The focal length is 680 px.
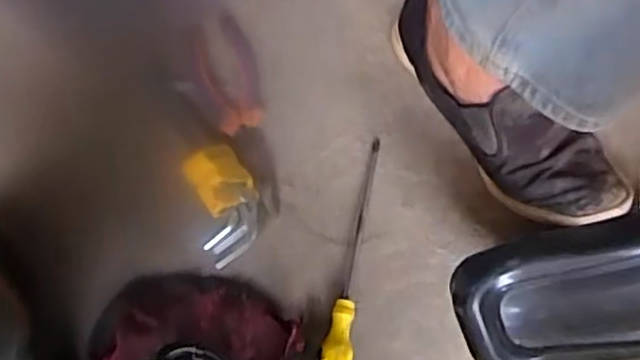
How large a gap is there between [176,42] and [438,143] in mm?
253

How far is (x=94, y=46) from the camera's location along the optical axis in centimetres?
57.4

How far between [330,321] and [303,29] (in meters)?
0.273

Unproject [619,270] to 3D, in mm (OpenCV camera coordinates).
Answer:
(114, 35, 273)

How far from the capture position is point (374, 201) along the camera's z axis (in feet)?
1.927

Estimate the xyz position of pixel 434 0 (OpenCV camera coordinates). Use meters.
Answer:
(0.090, -0.144, 0.562)

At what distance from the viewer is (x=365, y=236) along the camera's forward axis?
0.572 meters

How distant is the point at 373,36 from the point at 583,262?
1.349 feet

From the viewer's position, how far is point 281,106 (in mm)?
614

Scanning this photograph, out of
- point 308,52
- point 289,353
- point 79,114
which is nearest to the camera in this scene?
point 289,353

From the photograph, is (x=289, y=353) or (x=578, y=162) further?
(x=578, y=162)

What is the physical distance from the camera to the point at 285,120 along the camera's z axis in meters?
0.610

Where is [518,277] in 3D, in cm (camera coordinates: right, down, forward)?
(8.0, 4.0, 28.4)

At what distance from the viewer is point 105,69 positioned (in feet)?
1.901

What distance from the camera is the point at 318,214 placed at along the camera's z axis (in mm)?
583

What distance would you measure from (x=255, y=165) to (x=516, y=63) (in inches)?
8.88

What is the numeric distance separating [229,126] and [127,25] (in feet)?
0.419

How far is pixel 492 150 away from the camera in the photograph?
0.571 metres

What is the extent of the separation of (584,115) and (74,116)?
1.289 ft

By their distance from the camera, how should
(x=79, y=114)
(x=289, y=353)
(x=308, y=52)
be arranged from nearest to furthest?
1. (x=289, y=353)
2. (x=79, y=114)
3. (x=308, y=52)

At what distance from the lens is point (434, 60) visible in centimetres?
57.8

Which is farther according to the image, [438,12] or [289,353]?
[438,12]
